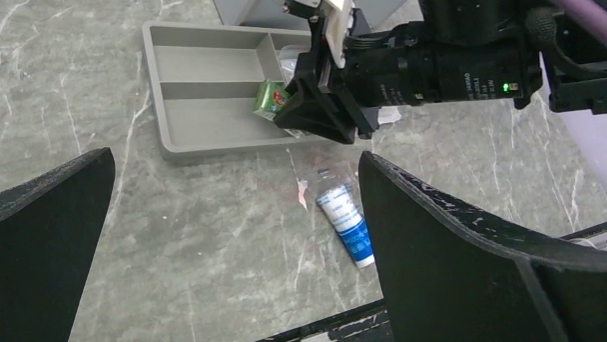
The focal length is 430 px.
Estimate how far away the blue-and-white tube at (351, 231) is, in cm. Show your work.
Actual size ≈ 8.3 cm
Edge pixels: (329, 190), (369, 264)
Size in the image = √((369 - 329)² + (264 - 190)²) = 84 px
Distance = focal length · actual size / size in the image = 430 · 8.3 / 84 = 42.5 cm
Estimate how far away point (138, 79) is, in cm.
43.7
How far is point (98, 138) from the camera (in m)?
0.39
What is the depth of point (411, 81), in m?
0.29
